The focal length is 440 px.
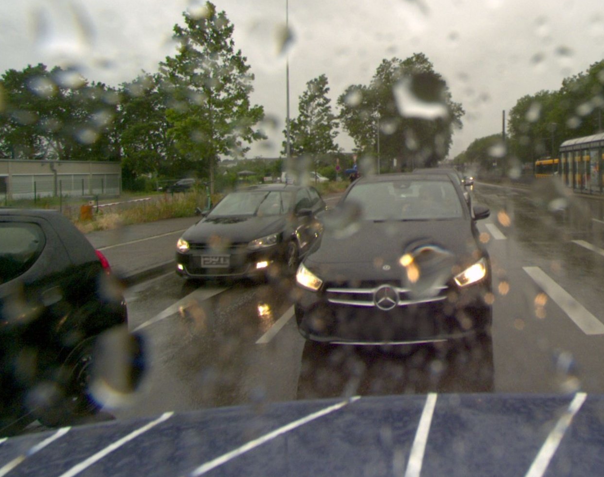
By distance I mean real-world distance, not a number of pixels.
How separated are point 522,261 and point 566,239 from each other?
267cm

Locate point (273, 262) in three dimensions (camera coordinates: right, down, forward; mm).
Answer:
(-300, 333, 6793)

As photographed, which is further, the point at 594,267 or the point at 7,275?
the point at 594,267

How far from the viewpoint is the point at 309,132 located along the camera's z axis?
32.3 meters

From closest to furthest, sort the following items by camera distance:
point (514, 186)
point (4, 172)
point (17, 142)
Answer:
point (514, 186) → point (4, 172) → point (17, 142)

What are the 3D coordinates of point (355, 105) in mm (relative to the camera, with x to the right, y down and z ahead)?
(7861, -19091, 62896)

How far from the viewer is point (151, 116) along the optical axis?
61484 mm

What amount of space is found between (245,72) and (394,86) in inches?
1462

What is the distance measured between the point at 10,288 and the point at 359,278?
225cm

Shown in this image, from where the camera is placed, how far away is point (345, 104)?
6425cm

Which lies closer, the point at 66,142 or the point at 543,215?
the point at 543,215

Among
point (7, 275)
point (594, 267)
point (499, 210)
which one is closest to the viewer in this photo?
point (7, 275)

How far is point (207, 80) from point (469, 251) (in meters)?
17.2

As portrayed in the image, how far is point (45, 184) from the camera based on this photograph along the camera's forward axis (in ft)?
177

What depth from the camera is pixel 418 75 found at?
55708 mm

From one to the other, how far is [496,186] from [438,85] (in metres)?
16.8

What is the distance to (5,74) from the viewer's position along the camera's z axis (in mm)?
68949

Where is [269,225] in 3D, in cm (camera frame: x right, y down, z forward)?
(-42, -23, 764)

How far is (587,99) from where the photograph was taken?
2059 inches

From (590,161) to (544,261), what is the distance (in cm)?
1649

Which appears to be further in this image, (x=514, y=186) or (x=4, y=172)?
(x=4, y=172)

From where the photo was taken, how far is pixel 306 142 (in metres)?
31.4

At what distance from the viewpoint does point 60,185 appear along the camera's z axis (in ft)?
183
